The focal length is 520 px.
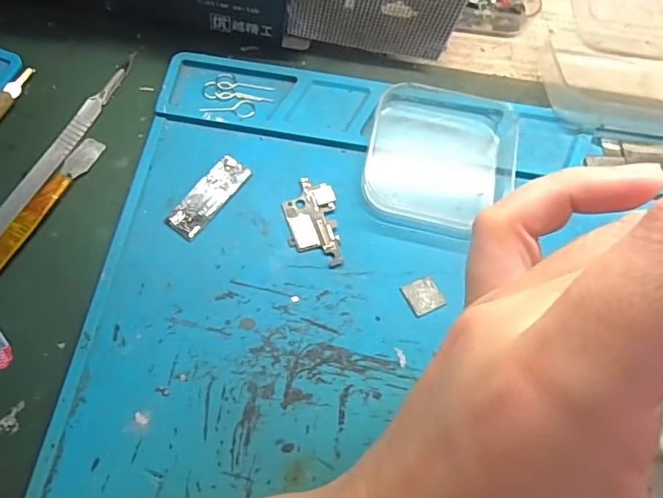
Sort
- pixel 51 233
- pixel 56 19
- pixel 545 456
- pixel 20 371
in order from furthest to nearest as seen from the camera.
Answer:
pixel 56 19
pixel 51 233
pixel 20 371
pixel 545 456

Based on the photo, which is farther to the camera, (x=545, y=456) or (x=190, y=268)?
(x=190, y=268)

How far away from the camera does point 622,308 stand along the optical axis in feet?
0.32

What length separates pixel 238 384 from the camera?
19.8 centimetres

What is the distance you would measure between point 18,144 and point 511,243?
0.694 feet

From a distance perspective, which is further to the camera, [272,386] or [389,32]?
[389,32]

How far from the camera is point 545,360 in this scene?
103 millimetres

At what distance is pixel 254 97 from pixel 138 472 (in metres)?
0.17

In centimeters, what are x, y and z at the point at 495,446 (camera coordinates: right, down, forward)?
(2.9, 3.6, 10.5)

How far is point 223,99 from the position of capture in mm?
247

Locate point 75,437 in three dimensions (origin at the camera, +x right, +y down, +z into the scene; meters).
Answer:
(-0.093, 0.069, 0.180)

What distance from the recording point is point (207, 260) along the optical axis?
0.21 m

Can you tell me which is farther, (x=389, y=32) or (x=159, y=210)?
(x=389, y=32)

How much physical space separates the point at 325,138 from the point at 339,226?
0.05 metres

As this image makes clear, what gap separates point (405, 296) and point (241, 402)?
7.9 centimetres

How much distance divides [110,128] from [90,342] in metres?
0.10

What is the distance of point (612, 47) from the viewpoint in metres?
0.30

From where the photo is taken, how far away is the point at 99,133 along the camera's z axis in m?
0.23

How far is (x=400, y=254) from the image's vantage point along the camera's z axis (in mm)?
231

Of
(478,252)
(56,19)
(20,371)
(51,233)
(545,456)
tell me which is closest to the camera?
(545,456)

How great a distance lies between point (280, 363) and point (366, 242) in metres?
0.06

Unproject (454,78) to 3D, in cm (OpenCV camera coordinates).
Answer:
(6.3, -9.0, 27.9)

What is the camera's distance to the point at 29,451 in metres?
0.18
